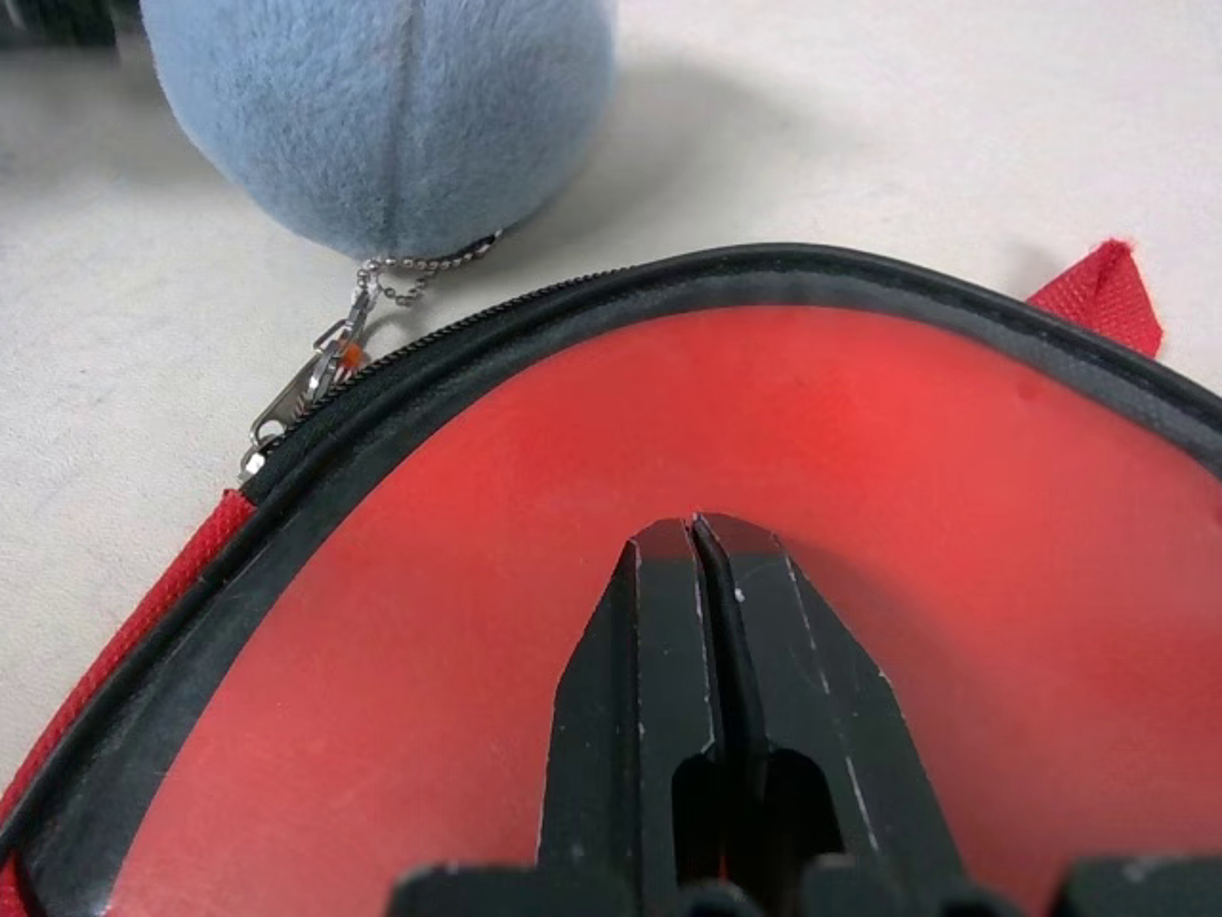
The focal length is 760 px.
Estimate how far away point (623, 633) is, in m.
0.073
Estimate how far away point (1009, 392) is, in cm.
11.7
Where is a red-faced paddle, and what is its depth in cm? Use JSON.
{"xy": [802, 459], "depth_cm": 11.2}
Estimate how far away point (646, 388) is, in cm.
11.6
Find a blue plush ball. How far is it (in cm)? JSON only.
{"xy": [384, 107], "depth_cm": 10.9}
